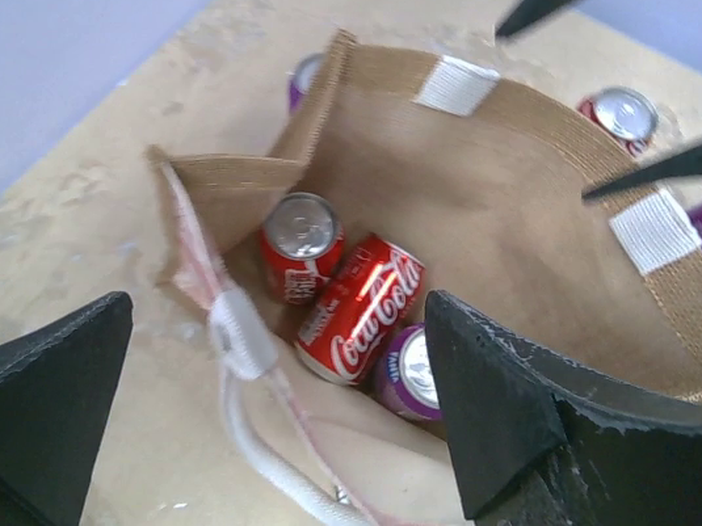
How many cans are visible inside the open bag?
Three cans are visible inside the bag.
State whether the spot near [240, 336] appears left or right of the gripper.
left
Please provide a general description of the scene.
An open, tan fabric bag rests on a light, mottled surface, with red and purple drink cans inside it. Further cans stand on the surface outside the bag, and the dark fingers of a gripper extend into the view from the edges.
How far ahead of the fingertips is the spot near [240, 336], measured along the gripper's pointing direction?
2.4 centimetres
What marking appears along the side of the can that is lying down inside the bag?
The can bears the words "Coca-Cola" in white script lettering.
